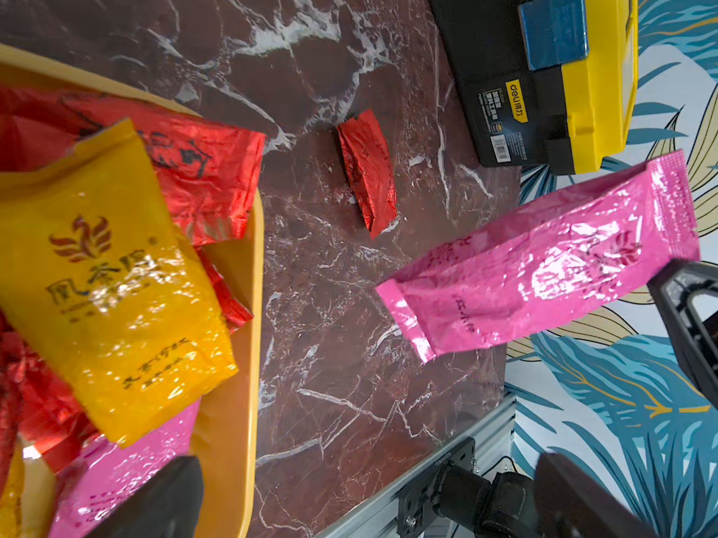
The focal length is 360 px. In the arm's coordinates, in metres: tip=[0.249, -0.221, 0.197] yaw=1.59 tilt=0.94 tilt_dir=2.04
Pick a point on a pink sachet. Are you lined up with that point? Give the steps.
Pink sachet: at (540, 277)
Where the gripper would land if lowered straight down: (195, 376)
Offset right in the image ≈ 0.102 m
Offset up in the image ≈ 0.039 m
Image right, in the arm's axes = (cos(yaw), sin(yaw)) = (cos(1.59), sin(1.59)) = (-0.019, 1.000)
Image up, in the arm's axes = (-sin(yaw), cos(yaw)) = (-1.000, -0.019)
Move = offset right × image right + offset up × image up = 0.102 × (-0.019, 1.000) + 0.039 × (-1.000, -0.019) = (-0.041, 0.101) m
Target = tip + move = (0.249, -0.221) + (-0.041, 0.101) = (0.208, -0.120) m
Distance to move = √((-0.041)² + 0.101²) = 0.109 m
Lined up (within 0.02 m)? 0.109 ≥ 0.02, so no
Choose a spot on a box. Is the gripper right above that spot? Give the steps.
Box: at (240, 336)
Where the gripper would land if lowered straight down: (195, 376)
Offset right in the image ≈ 0.036 m
Offset up in the image ≈ 0.003 m
Image right, in the arm's axes = (cos(yaw), sin(yaw)) = (cos(1.59), sin(1.59)) = (-0.019, 1.000)
Image up, in the arm's axes = (-sin(yaw), cos(yaw)) = (-1.000, -0.019)
Move = offset right × image right + offset up × image up = 0.036 × (-0.019, 1.000) + 0.003 × (-1.000, -0.019) = (-0.004, 0.036) m
Target = tip + move = (0.249, -0.221) + (-0.004, 0.036) = (0.245, -0.185) m
Distance to move = √((-0.004)² + 0.036²) = 0.036 m
Lined up (within 0.02 m)? 0.036 ≥ 0.02, so no
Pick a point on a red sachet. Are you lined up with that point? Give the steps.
Red sachet: at (365, 172)
Where the gripper would land if lowered straight down: (195, 376)
Offset right in the image ≈ 0.180 m
Offset up in the image ≈ 0.106 m
Image right, in the arm's axes = (cos(yaw), sin(yaw)) = (cos(1.59), sin(1.59)) = (-0.019, 1.000)
Image up, in the arm's axes = (-sin(yaw), cos(yaw)) = (-1.000, -0.019)
Move = offset right × image right + offset up × image up = 0.180 × (-0.019, 1.000) + 0.106 × (-1.000, -0.019) = (-0.109, 0.178) m
Target = tip + move = (0.249, -0.221) + (-0.109, 0.178) = (0.140, -0.043) m
Distance to move = √((-0.109)² + 0.178²) = 0.209 m
Lined up (within 0.02 m)? 0.209 ≥ 0.02, so no
